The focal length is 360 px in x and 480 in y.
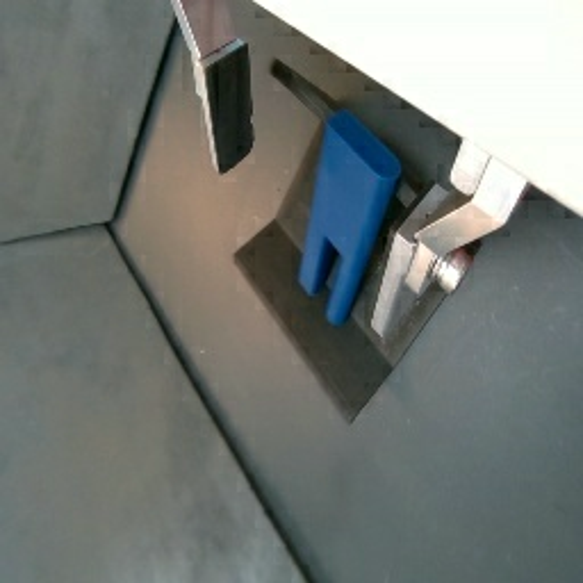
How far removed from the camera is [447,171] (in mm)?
210

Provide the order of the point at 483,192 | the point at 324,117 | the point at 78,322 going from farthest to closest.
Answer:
the point at 78,322
the point at 324,117
the point at 483,192

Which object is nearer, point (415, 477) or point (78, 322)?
point (415, 477)

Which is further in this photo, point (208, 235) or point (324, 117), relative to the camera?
point (208, 235)

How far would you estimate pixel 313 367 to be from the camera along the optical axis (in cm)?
23.0

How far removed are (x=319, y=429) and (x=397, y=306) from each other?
6.51 inches

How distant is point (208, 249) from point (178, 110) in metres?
0.103

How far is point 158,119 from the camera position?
1.136 feet

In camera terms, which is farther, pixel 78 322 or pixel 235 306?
pixel 78 322

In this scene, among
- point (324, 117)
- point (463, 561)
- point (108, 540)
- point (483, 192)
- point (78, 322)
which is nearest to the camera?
point (483, 192)

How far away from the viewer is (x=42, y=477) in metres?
0.310

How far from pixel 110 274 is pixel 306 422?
0.246m

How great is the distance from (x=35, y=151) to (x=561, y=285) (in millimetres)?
446

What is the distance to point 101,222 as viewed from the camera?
39.2 cm

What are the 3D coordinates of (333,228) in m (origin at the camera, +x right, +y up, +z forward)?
(0.027, 0.026, 0.197)

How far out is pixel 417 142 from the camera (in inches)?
8.59

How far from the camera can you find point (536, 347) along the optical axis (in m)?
0.193

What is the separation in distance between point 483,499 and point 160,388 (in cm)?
26.9

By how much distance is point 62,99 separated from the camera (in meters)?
0.338

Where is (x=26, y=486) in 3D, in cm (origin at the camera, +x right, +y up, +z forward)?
(-22.6, -12.8, 30.8)

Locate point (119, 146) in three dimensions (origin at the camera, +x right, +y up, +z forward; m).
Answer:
(-0.167, 0.110, 0.358)

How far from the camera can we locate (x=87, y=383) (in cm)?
33.8

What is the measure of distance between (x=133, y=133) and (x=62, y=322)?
0.162m
